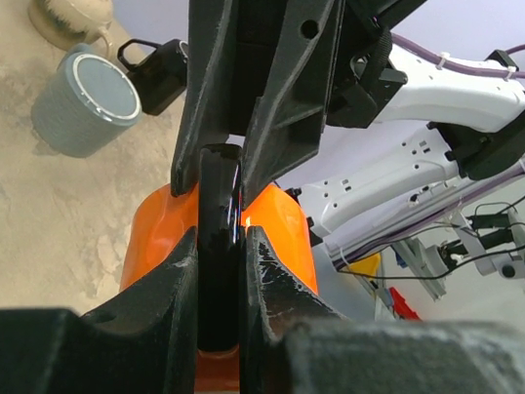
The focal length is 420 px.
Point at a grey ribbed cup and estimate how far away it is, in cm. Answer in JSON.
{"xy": [86, 106], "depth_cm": 44.4}
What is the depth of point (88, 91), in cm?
45.6
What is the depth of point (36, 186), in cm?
43.6
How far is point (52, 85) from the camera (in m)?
0.459
